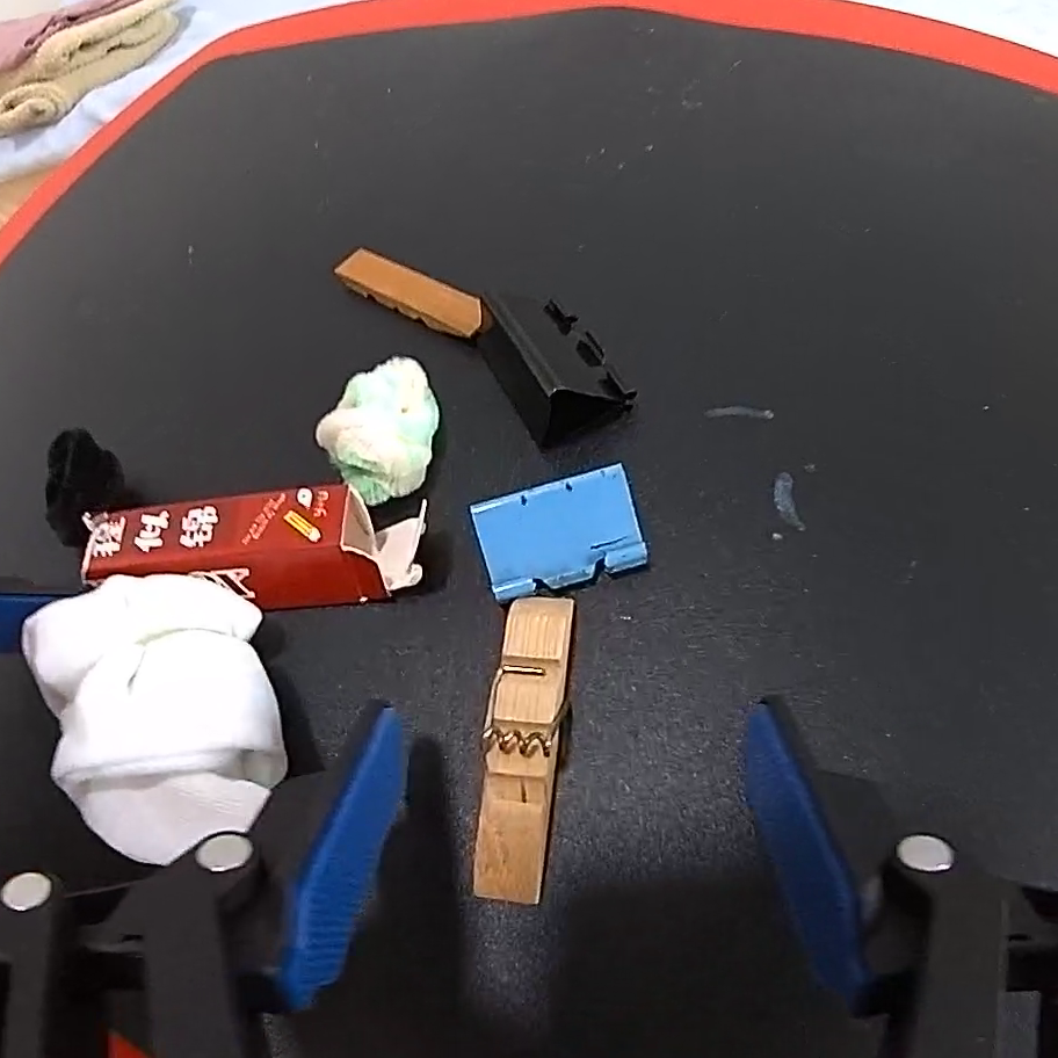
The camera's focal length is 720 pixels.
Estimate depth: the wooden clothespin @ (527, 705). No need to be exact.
About 5 inches.
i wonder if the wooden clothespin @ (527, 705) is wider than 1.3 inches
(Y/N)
N
